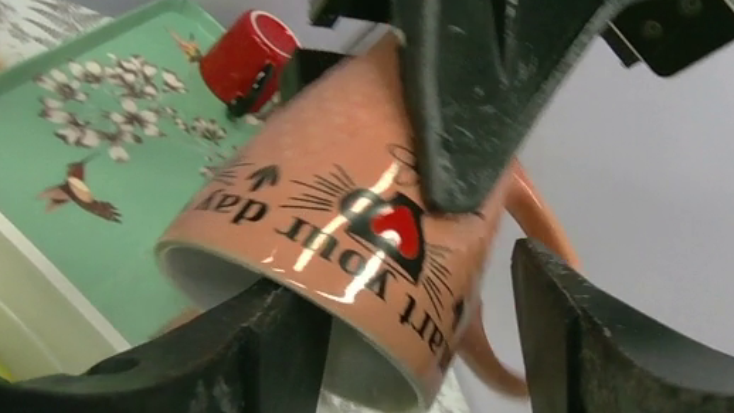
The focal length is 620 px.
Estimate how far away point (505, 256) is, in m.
0.73
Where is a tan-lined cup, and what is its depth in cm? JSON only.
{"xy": [308, 217], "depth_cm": 11.4}
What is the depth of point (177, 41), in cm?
68.5
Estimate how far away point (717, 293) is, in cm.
60.0
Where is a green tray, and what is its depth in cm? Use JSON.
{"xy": [87, 105], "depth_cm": 53.0}
